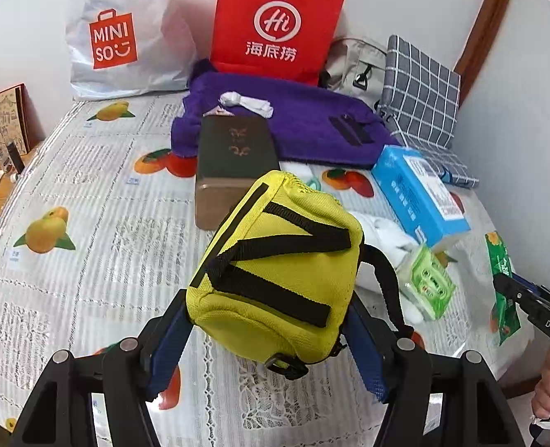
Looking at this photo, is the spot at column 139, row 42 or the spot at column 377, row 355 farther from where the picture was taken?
spot at column 139, row 42

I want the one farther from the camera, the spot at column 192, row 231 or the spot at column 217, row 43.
spot at column 217, row 43

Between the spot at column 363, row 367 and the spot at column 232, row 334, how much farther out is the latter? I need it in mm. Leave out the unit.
22

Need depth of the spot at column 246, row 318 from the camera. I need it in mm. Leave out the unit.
93

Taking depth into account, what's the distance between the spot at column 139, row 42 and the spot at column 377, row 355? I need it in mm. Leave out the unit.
449

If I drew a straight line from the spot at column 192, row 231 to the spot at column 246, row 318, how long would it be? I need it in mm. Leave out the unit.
167

